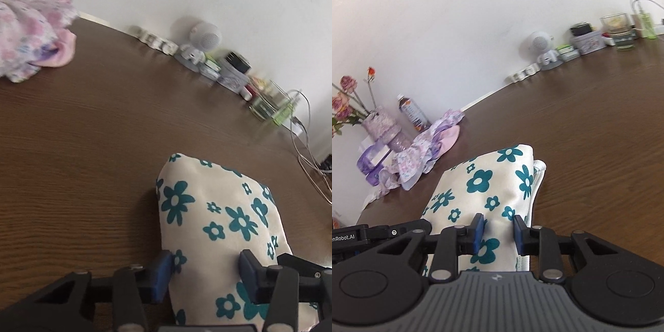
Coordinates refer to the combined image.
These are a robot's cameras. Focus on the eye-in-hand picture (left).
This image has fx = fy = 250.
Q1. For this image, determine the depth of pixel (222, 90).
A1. 66.9cm

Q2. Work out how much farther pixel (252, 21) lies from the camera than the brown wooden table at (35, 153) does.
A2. 45.2cm

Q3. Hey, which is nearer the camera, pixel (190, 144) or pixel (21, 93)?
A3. pixel (21, 93)

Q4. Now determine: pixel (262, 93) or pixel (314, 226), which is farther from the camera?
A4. pixel (262, 93)

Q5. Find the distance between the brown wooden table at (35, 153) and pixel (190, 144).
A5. 20.9cm

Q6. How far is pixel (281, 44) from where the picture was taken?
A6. 73.0cm

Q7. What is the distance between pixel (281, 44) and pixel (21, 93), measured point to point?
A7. 80.5cm

